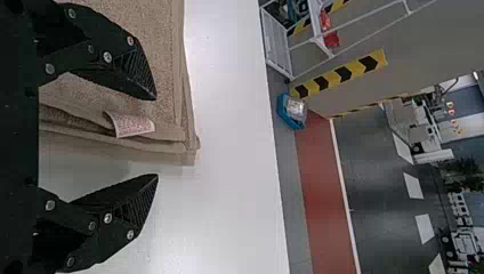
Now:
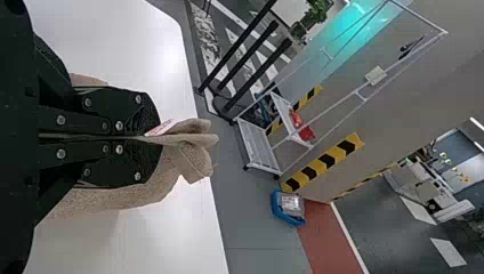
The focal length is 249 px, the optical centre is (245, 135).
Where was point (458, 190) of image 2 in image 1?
[446, 140]
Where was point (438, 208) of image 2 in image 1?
[421, 151]
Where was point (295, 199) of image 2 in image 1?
[300, 104]
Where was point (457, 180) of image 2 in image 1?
[450, 131]
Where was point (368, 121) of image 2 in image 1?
[401, 39]
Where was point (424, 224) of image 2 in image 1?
[403, 161]
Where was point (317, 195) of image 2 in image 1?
[320, 109]
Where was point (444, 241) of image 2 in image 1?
[413, 178]
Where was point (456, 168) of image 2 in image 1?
[454, 120]
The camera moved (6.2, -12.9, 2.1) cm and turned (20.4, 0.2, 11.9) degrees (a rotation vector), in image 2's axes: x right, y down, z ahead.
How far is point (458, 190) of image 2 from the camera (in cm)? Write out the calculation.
Same point in image 1: (446, 140)
Lens distortion: small
Corrected for the turn = (446, 140) rotated by (-20.4, -0.2, -11.9) degrees = (459, 187)
Disparity in y = 187 - 190 = -3 px, too small to triangulate
Depth ≈ 1004.6 cm
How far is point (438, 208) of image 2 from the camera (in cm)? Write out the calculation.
Same point in image 1: (421, 151)
Lens distortion: small
Corrected for the turn = (421, 151) rotated by (-20.4, -0.2, -11.9) degrees = (440, 204)
Disparity in y = 204 - 208 = -4 px, too small to triangulate
Depth ≈ 705.6 cm
